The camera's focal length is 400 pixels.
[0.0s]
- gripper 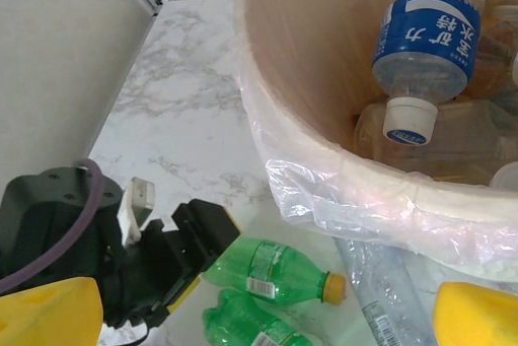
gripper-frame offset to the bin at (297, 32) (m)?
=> 0.019 m right, 0.029 m up and 0.211 m forward, relative to the hand.
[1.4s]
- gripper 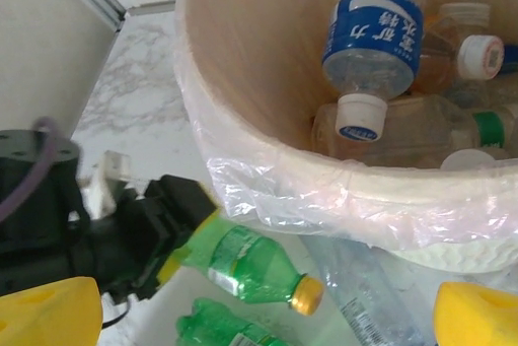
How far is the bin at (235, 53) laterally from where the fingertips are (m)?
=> Looks like 0.022 m left.
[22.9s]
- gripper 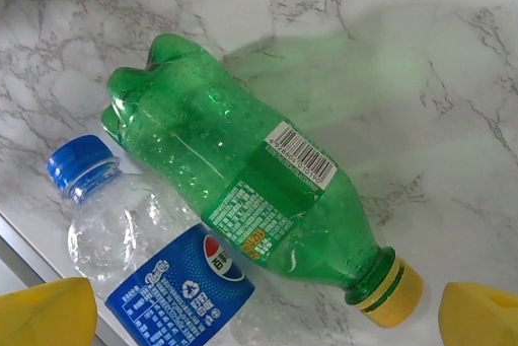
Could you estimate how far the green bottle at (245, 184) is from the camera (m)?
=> 0.158 m, roughly.
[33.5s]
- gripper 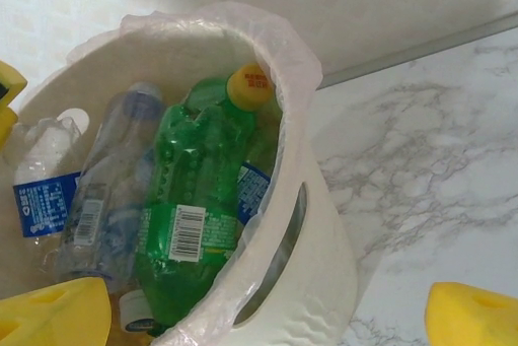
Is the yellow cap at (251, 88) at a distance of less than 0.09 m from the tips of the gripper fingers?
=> nope
